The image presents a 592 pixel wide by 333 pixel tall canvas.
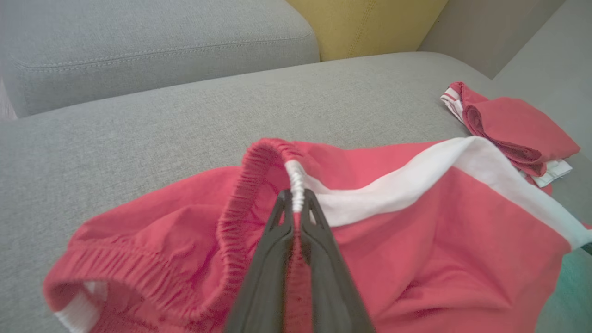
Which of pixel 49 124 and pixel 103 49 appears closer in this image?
pixel 49 124

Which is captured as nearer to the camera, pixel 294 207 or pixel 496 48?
pixel 294 207

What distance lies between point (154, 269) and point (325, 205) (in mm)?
84

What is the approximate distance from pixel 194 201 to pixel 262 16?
0.456 meters

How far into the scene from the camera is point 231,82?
0.277 meters

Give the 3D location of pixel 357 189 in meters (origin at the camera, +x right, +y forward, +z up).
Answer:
(0.034, 0.124, -0.007)

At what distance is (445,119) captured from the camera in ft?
0.996

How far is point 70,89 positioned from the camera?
0.294m

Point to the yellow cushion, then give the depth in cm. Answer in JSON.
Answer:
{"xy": [365, 23], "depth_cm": 47.8}

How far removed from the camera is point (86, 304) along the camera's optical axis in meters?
0.105

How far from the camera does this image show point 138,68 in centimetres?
32.9

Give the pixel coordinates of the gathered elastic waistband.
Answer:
(259, 162)

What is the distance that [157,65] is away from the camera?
34.1cm

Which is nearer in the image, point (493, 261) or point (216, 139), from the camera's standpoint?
point (493, 261)

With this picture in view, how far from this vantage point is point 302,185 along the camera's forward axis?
0.098 m

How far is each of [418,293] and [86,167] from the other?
0.800 ft

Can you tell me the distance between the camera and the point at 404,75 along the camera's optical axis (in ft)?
1.227

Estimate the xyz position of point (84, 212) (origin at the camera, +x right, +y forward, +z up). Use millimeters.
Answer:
(-143, 148, -24)

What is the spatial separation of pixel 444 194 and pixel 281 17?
49.4cm
